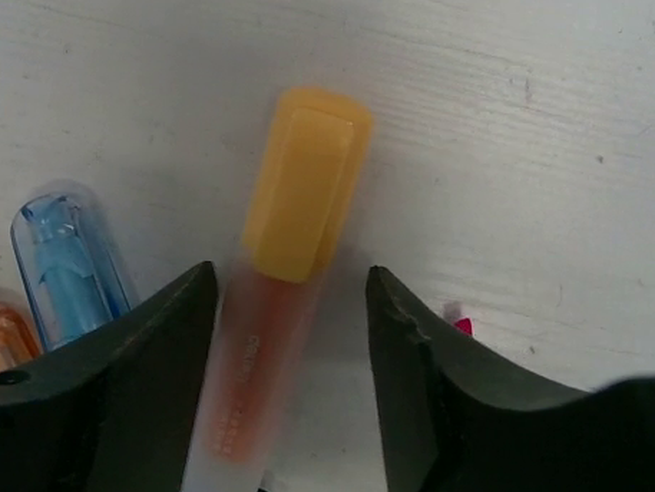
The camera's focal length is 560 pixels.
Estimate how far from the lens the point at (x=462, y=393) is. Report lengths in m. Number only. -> 0.070
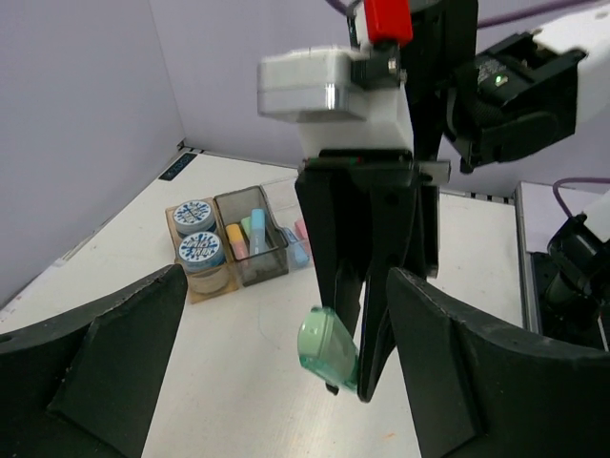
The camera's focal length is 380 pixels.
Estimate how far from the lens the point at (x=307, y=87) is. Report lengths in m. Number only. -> 0.150
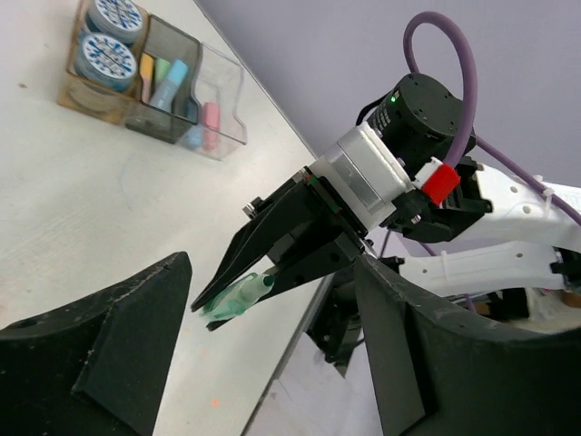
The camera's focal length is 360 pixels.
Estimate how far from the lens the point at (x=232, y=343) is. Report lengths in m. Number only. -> 0.479
